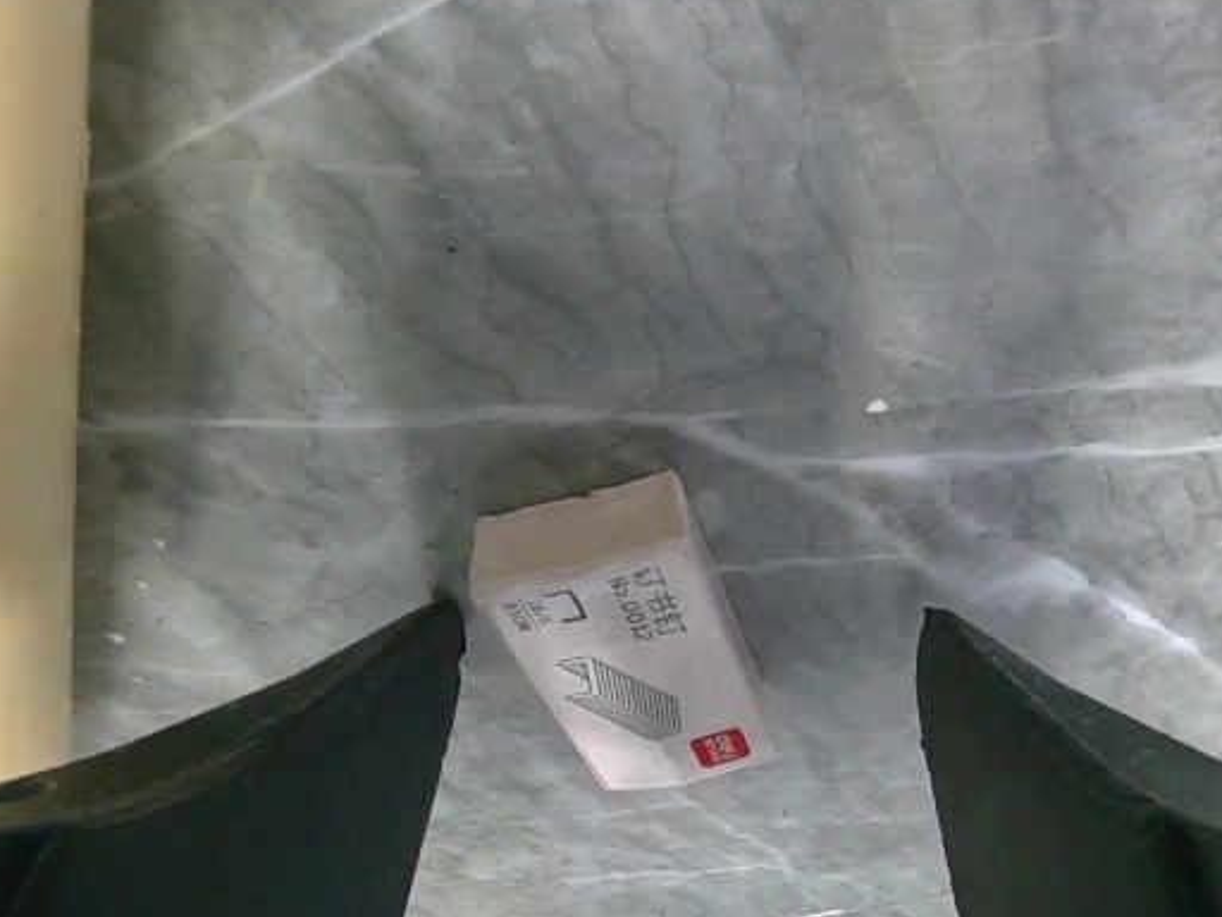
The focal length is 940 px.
object width the tan-and-white box at (595, 586) (cm) ... 3
the tan-and-white box at (595, 586) depth (cm) ... 13
